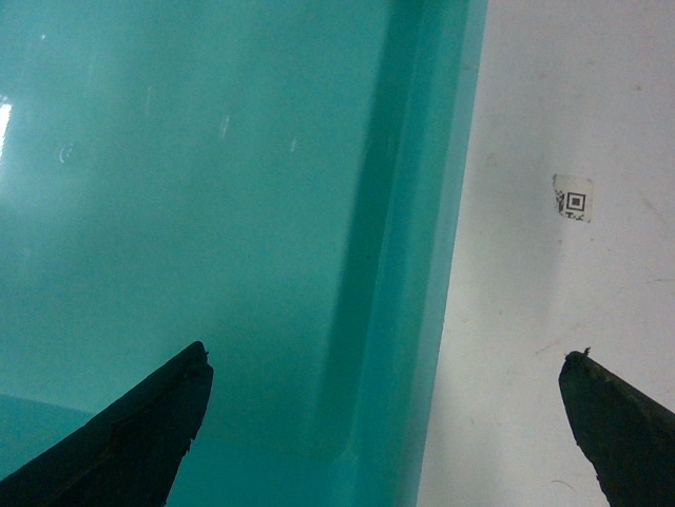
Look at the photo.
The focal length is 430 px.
The left/right gap between the gripper fingers and the small square code sticker at [572, 200] measures 0.09 metres to the right.
The small square code sticker at [572, 200] has a depth from the camera of 0.19 metres.
